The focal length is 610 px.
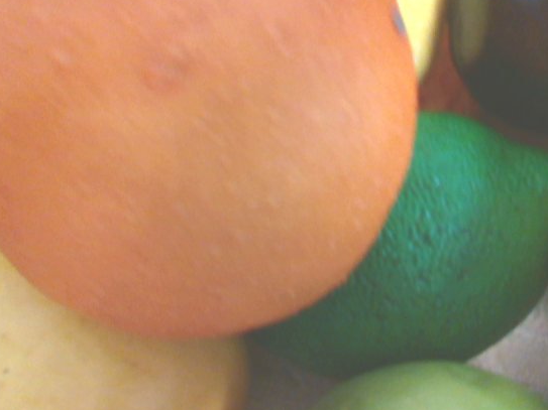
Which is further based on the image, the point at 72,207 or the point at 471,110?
the point at 471,110

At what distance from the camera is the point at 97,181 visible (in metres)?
0.077

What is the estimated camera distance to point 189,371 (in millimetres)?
111

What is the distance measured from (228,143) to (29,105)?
0.98 inches

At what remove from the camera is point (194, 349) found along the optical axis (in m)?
0.112

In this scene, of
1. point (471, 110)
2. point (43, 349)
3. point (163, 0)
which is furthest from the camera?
point (471, 110)

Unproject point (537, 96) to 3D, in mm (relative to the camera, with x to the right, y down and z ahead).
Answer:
(54, -23, 127)

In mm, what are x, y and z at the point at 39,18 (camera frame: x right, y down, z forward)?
(-28, -22, 74)

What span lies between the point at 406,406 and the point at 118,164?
0.218 feet

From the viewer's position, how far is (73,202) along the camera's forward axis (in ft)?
0.257

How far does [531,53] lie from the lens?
0.122m

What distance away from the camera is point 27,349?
4.12 inches

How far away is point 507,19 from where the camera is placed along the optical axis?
0.123 metres

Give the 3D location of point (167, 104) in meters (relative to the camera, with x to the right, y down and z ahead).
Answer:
(-0.013, -0.012, 0.074)

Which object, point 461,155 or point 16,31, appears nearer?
point 16,31

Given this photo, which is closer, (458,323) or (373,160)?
(373,160)

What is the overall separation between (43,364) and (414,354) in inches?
2.79

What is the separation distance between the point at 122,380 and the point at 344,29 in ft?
0.225

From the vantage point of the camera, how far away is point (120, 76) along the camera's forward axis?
0.241 feet

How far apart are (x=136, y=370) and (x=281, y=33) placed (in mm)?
64

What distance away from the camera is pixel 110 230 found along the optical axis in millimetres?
79

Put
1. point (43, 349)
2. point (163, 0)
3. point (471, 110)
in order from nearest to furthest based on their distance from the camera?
1. point (163, 0)
2. point (43, 349)
3. point (471, 110)
